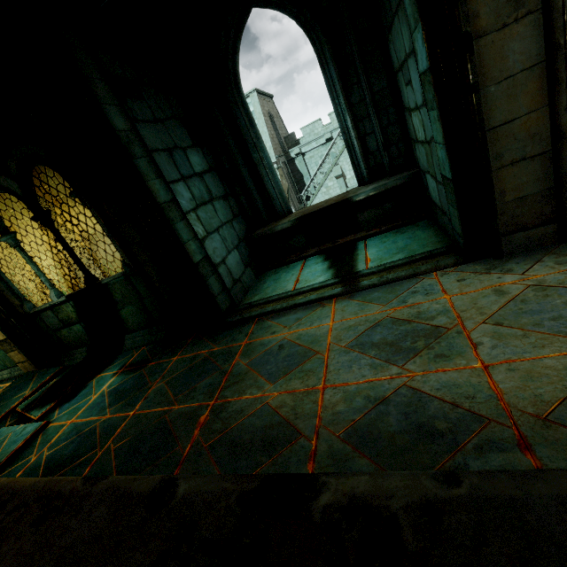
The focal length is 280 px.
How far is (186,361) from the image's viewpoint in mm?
3656

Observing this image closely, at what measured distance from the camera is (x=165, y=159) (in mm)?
3797

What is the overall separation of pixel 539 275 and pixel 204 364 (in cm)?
340

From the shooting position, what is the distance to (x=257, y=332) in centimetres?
352

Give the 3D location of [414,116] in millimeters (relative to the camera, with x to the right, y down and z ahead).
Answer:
(1588, -2030, 3445)

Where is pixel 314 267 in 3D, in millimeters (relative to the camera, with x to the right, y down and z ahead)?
(503, -262, 4535)

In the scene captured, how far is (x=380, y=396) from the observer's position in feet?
6.47

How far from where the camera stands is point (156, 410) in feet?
9.73

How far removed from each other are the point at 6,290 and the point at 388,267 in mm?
6648

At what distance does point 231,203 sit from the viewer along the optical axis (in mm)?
5141

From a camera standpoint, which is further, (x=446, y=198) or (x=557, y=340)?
(x=446, y=198)

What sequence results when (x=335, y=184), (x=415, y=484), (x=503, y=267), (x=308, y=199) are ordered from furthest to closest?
(x=308, y=199) → (x=335, y=184) → (x=503, y=267) → (x=415, y=484)

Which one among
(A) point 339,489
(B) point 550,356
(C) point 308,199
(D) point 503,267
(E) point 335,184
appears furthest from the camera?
(C) point 308,199

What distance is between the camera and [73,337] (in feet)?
18.2

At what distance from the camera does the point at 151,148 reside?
142 inches

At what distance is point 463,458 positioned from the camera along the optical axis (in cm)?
144

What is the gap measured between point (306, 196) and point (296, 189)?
4.97ft

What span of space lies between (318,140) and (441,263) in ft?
93.3

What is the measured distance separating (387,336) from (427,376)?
56cm

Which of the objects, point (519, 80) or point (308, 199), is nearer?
point (519, 80)

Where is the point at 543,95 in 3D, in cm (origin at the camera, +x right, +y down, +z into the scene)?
(199, -144, 217)

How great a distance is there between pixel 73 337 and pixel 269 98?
33310 mm

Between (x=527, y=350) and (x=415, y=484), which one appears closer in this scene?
(x=415, y=484)
